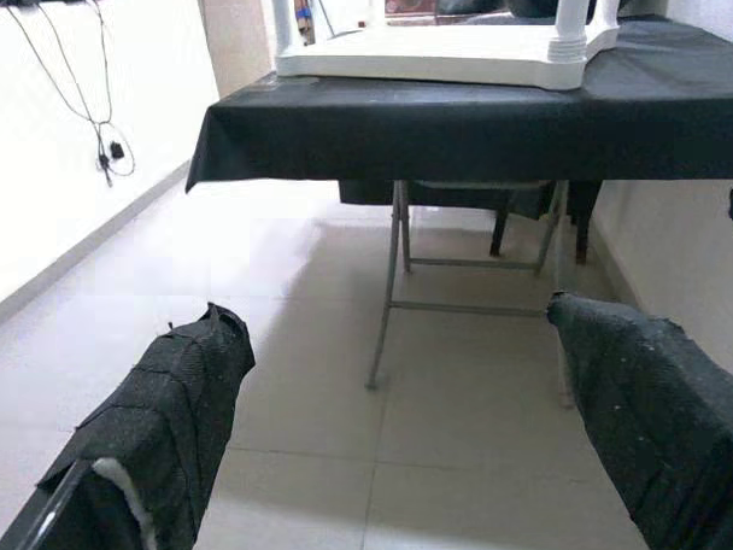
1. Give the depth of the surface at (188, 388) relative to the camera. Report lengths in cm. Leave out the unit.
7.5
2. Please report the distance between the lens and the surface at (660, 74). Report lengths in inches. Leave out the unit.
28.1
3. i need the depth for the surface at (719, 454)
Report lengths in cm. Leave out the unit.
6.2
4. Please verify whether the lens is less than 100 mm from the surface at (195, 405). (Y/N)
Y
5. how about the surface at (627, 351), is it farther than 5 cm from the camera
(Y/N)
Y
